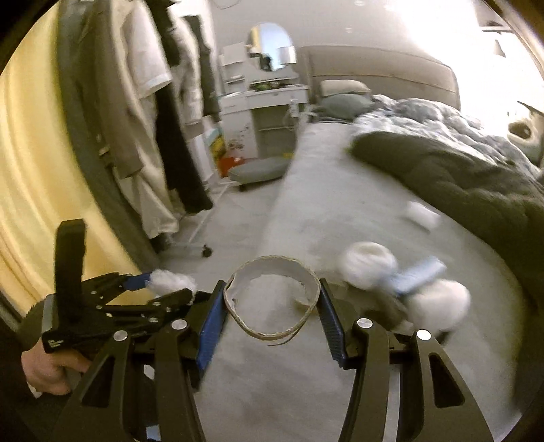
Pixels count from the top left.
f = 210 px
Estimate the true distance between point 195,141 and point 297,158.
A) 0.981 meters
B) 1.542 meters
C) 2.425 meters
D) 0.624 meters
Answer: A
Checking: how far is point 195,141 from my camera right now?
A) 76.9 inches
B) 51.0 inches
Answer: B
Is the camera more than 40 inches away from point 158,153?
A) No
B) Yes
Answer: A
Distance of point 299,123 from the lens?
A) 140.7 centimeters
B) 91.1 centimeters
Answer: A
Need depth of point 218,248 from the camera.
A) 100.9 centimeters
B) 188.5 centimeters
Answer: A
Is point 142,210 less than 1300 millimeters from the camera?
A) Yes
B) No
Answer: A
